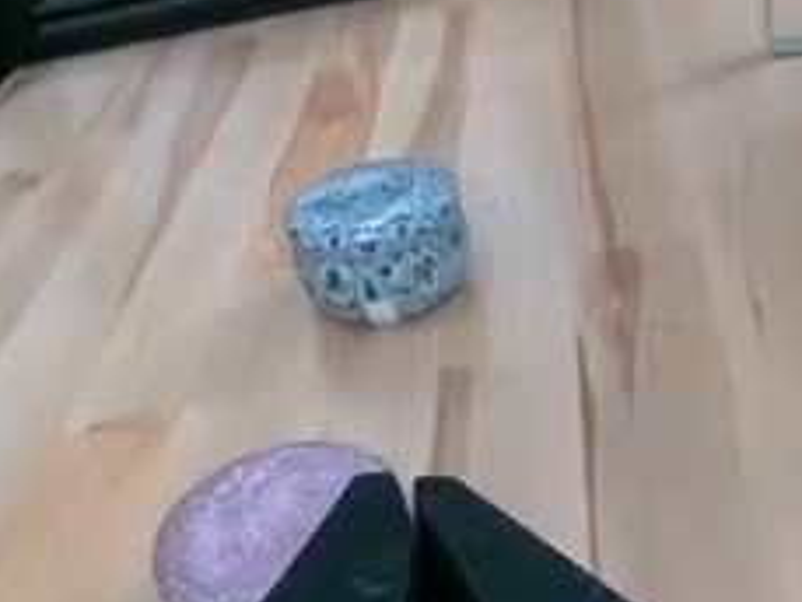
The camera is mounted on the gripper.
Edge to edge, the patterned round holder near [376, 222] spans 5.9 cm.
